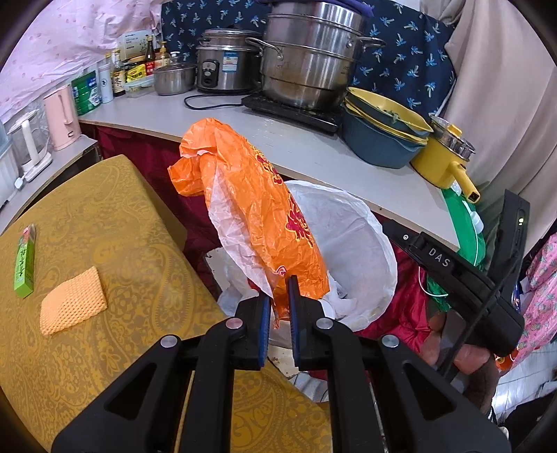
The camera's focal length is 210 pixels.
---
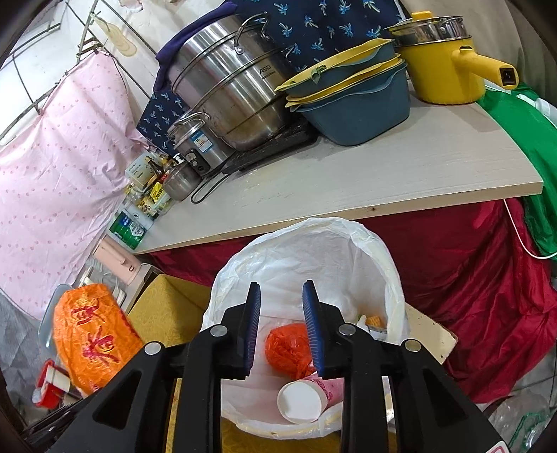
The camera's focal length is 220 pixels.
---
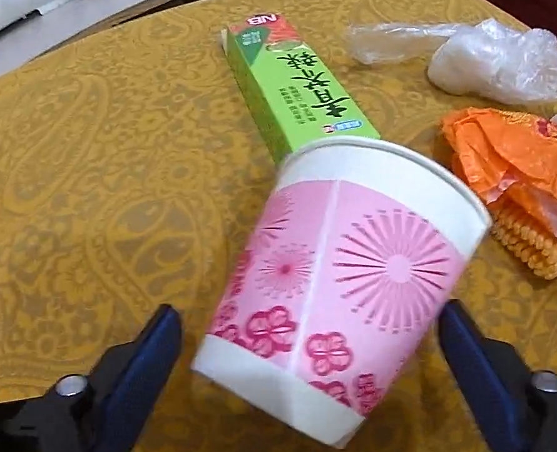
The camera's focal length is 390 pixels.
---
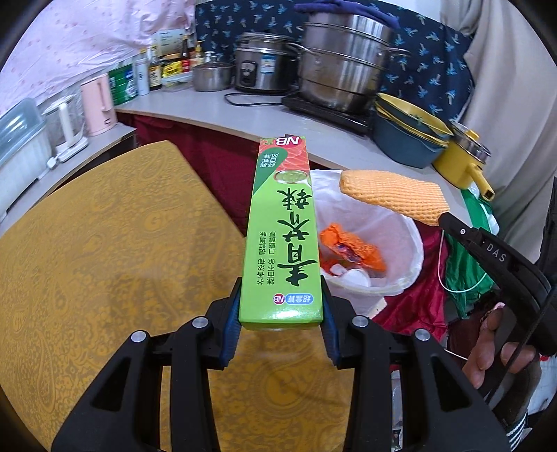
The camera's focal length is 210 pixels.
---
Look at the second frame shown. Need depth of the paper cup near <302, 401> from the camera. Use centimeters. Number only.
16.8
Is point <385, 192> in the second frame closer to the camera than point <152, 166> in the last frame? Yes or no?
Yes
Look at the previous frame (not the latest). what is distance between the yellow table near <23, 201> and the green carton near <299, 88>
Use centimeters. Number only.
16.9
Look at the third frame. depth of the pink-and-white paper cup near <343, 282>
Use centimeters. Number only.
9.8
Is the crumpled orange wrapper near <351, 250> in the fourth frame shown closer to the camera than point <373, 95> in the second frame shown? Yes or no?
No
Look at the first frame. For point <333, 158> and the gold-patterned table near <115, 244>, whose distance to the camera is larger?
point <333, 158>
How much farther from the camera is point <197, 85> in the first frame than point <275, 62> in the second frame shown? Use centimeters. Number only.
23.7
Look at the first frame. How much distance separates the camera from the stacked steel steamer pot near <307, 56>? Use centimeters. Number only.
38.8
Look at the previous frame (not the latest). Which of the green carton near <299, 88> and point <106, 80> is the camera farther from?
point <106, 80>
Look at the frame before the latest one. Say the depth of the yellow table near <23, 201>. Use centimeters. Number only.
19.0
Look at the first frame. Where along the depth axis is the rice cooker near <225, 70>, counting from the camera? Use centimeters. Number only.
56.6
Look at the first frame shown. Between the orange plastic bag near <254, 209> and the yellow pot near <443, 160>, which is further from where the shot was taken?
yellow pot
